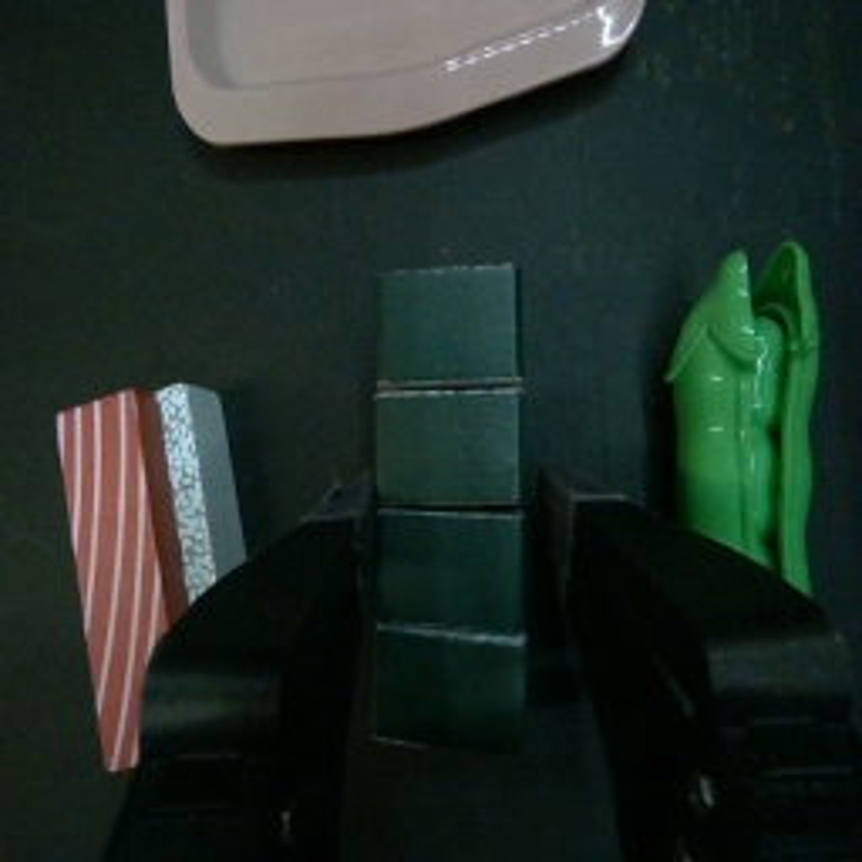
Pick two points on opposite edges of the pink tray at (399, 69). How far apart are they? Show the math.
True span ≈ 12.4 cm
Edges: (173, 74), (570, 74)
Apparent span = 570 − 173 = 397 px
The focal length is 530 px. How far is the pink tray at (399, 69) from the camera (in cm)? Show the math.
Depth = focal length × true span / apparent span = 530 × 12.4 / 397 = 16.6 cm
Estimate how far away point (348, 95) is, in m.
0.16
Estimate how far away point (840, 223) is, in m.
0.15
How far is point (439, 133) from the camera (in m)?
0.16
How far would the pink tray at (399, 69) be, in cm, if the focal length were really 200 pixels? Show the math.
Depth = focal length × true span / apparent span = 200 × 12.4 / 397 = 6.2 cm
